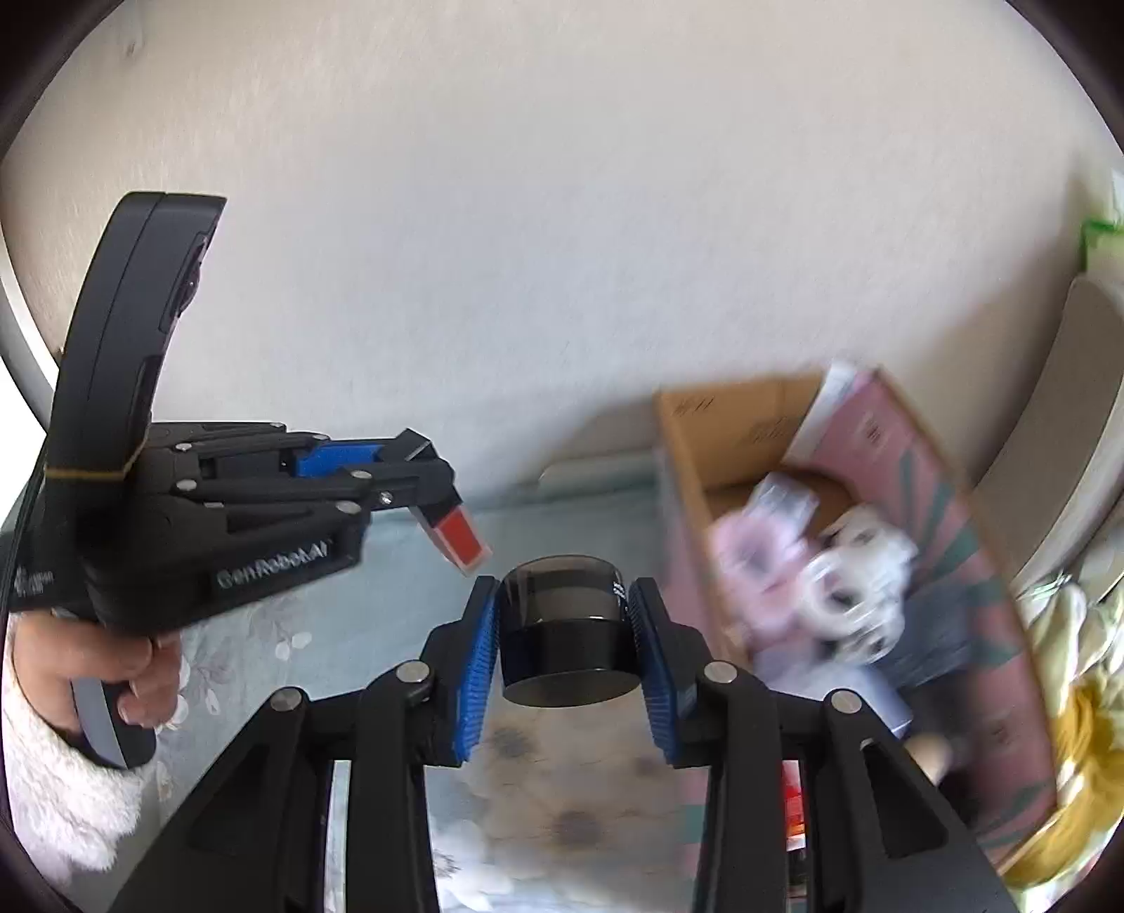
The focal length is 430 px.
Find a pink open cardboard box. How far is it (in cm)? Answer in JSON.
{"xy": [913, 450], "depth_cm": 20.2}
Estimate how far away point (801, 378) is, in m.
0.25
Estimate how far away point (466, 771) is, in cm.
21.0
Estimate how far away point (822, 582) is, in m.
0.17
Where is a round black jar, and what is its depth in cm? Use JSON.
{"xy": [565, 633], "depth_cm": 9.4}
